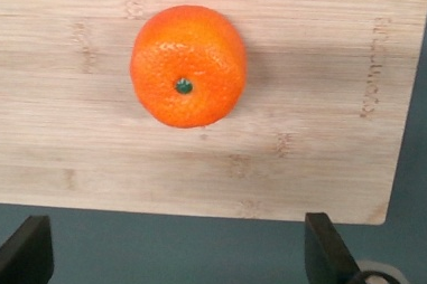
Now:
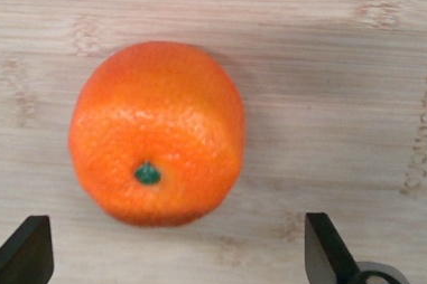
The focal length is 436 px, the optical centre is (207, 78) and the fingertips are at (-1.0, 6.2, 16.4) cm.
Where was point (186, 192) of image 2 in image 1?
[208, 97]
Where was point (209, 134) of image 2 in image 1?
[223, 58]
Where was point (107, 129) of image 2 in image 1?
[157, 55]
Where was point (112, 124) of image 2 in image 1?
[161, 52]
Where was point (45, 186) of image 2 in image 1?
[101, 118]
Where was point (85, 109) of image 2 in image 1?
[143, 44]
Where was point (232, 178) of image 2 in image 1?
[239, 90]
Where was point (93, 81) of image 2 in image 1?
[146, 28]
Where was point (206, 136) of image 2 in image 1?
[222, 60]
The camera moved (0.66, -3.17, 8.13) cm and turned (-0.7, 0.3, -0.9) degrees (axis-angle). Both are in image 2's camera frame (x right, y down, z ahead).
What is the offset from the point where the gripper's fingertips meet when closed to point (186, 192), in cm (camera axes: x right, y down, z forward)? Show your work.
Same point in image 1: (208, 97)
Lens distortion: small
With the camera's turn undone = (208, 97) rotated by (0.7, -0.3, 0.9) degrees = (205, 92)
Shift in y = 92 - 192 = -100 px
Pixels from centre = 92 - 78 = 14 px
Depth = (focal length * move down - pixels from centre * move ahead) / shift = (436 * (-3.17) - 14 * 8.13) / (-100) = (-1382.12 - 113.82) / (-100) = -1495.94 / (-100) = 15.0 cm
Right of the camera = (x - centre x) * depth / focal length = (186 - 207) * 15.0 / 436 = -0.7 cm
Down from the camera = (y - centre y) * depth / focal length = (192 - 78) * 15.0 / 436 = 3.9 cm
From the fingertips = (right, down, depth) - fingertips = (-0.7, 3.9, 15.0) - (-1.0, 6.2, 16.4) = (0.3, -2.3, -1.4) cm
Would closing now pinch that exact spot? no
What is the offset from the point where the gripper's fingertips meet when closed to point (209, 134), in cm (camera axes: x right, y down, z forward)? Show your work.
Same point in image 1: (223, 58)
Lens distortion: small
With the camera's turn undone = (223, 58) rotated by (0.7, -0.3, 0.9) degrees = (221, 53)
Shift in y = 53 - 134 = -81 px
Pixels from centre = 53 - 78 = -25 px
Depth = (focal length * move down - pixels from centre * move ahead) / shift = (436 * (-3.17) - (-25) * 8.13) / (-81) = (-1382.12 - (-203.25)) / (-81) = -1178.87 / (-81) = 14.6 cm
Right of the camera = (x - centre x) * depth / focal length = (209 - 207) * 14.6 / 436 = 0.1 cm
Down from the camera = (y - centre y) * depth / focal length = (134 - 78) * 14.6 / 436 = 1.9 cm
From the fingertips = (right, down, depth) - fingertips = (0.1, 1.9, 14.6) - (-1.0, 6.2, 16.4) = (1.1, -4.3, -1.8) cm
Would closing now pinch that exact spot? no
